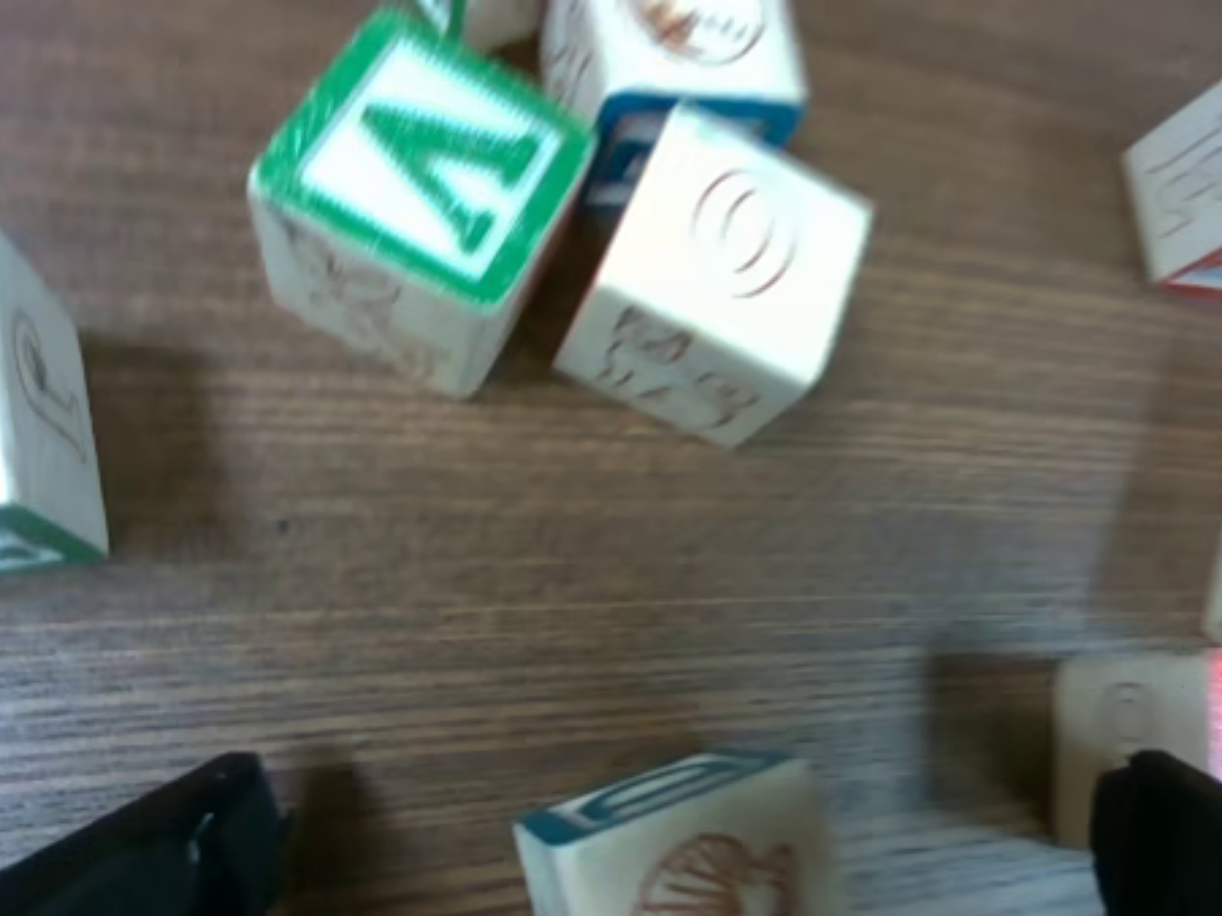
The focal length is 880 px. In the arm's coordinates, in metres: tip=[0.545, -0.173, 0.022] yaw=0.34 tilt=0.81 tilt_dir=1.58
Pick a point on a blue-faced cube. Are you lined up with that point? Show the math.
Blue-faced cube: at (640, 55)
Going straight down, the gripper lands at: (691, 800)
Gap right in the picture ~ -0.011 m
Gap up in the picture ~ 0.093 m
Picture right, in the arm's axes = (cos(yaw), sin(yaw)) = (cos(0.34), sin(0.34)) = (0.943, 0.333)
Picture up, in the arm's axes = (-sin(yaw), cos(yaw)) = (-0.333, 0.943)
Move = gap right * picture right + gap up * picture up = -0.011 * (0.943, 0.333) + 0.093 * (-0.333, 0.943) = (-0.041, 0.084) m
Target = tip + move = (0.545, -0.173) + (-0.041, 0.084) = (0.504, -0.089) m
Distance to move = sqrt((-0.041)**2 + 0.084**2) = 0.093 m
Lined up (within 0.02 m)? 0.093 >= 0.02, so no
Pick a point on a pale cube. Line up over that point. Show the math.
Pale cube: at (703, 337)
Going straight down, the gripper lands at: (691, 800)
Gap right in the picture ~ -0.001 m
Gap up in the picture ~ 0.054 m
Picture right, in the arm's axes = (cos(yaw), sin(yaw)) = (cos(0.34), sin(0.34)) = (0.943, 0.333)
Picture up, in the arm's axes = (-sin(yaw), cos(yaw)) = (-0.333, 0.943)
Move = gap right * picture right + gap up * picture up = -0.001 * (0.943, 0.333) + 0.054 * (-0.333, 0.943) = (-0.019, 0.051) m
Target = tip + move = (0.545, -0.173) + (-0.019, 0.051) = (0.526, -0.122) m
Distance to move = sqrt((-0.019)**2 + 0.051**2) = 0.054 m
Lined up before moving (within 0.02 m)? 0.054 >= 0.02, so no
